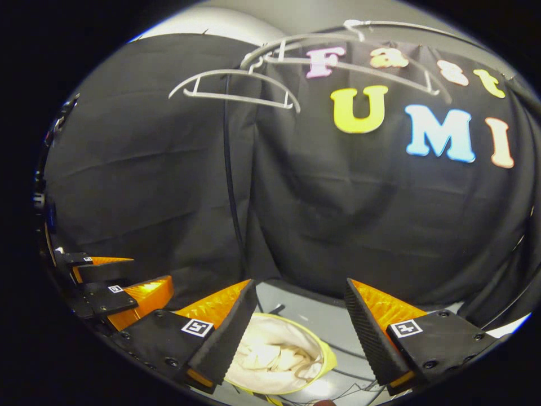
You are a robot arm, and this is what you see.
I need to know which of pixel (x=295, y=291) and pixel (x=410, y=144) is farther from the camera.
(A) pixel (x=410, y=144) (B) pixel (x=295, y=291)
B
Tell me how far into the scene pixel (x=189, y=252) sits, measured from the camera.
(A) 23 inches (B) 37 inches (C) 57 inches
B
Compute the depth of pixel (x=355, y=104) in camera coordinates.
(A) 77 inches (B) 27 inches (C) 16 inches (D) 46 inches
B
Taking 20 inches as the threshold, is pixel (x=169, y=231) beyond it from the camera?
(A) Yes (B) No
A
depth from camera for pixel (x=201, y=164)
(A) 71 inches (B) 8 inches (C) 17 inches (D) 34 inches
D
